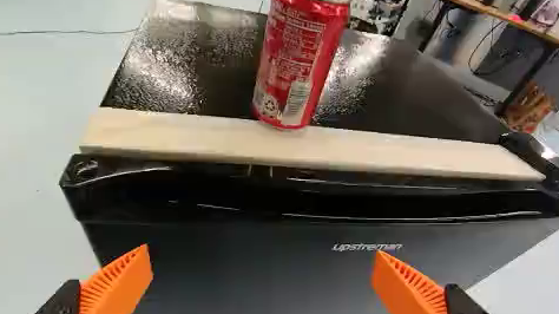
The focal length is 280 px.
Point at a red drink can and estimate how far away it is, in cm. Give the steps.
Position in the image: (302, 51)
Edge pixels: (263, 42), (331, 66)
Size in the image = sqrt((331 - 263)^2 + (66 - 42)^2) = 72 px
Real size: about 5.5 cm
Depth = focal length * real size / size in the image = 280 * 5.5 / 72 = 21.4 cm
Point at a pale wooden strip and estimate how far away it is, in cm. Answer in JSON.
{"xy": [311, 146], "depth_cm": 24.9}
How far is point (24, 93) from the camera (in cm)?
141.6
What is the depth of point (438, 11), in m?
2.803
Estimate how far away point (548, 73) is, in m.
2.586
